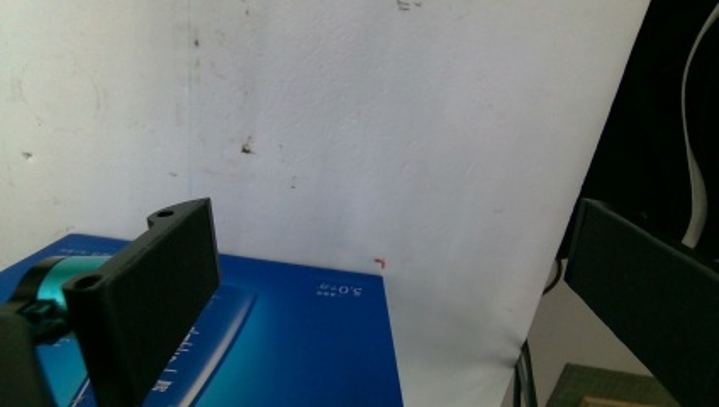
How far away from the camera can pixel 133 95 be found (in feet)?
0.82

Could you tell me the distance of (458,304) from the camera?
0.32m

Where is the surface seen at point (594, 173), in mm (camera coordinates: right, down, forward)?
(252, -32, 393)

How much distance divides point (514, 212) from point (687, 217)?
0.25 metres

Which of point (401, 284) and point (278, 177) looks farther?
point (401, 284)

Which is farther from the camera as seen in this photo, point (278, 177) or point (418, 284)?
point (418, 284)

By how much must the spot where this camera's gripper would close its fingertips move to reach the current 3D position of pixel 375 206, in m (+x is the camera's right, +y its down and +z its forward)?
(0.003, -0.006, 0.172)

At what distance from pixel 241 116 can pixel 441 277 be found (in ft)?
0.66

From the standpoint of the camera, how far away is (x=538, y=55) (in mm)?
254

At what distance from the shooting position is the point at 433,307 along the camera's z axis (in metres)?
0.32

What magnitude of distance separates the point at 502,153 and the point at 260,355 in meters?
0.21

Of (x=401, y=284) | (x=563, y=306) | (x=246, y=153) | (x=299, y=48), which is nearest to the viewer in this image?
(x=299, y=48)

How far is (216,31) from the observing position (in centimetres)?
24.0

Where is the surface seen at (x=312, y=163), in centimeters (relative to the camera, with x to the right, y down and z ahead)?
(-3.5, -3.0, 27.2)

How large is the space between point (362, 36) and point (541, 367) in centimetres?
134.7

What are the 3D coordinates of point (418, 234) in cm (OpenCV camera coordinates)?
(4.7, 2.5, 29.6)

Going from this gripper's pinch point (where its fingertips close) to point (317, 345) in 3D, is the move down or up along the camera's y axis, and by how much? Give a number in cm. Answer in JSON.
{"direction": "down", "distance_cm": 7.6}

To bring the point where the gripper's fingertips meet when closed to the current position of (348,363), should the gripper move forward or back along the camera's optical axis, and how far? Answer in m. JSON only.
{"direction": "forward", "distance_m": 0.093}

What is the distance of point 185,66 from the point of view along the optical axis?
246 millimetres

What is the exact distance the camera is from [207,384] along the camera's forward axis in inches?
6.95

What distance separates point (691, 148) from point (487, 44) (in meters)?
0.28

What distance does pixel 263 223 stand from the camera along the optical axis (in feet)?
0.94

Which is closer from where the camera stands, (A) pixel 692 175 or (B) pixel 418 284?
(B) pixel 418 284

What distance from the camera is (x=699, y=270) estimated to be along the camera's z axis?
2.53 inches

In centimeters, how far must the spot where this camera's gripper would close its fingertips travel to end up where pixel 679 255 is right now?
6.8

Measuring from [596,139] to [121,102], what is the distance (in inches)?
13.55

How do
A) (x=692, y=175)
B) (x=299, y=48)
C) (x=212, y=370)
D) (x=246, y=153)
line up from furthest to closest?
(x=692, y=175) > (x=246, y=153) > (x=299, y=48) > (x=212, y=370)
